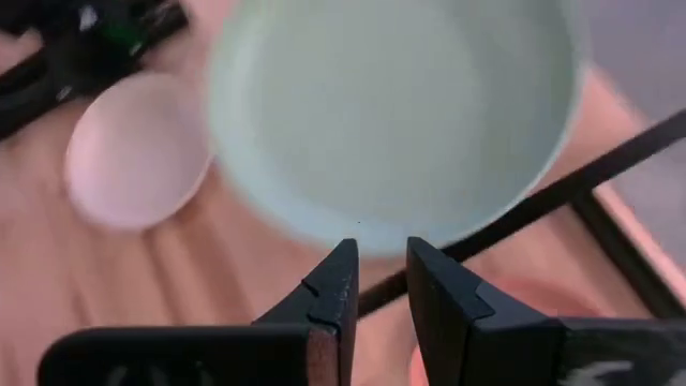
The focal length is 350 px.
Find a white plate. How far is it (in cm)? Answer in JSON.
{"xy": [393, 102], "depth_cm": 20.7}
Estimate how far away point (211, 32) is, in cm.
43.8
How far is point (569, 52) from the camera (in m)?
0.167
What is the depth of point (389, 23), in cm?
21.7
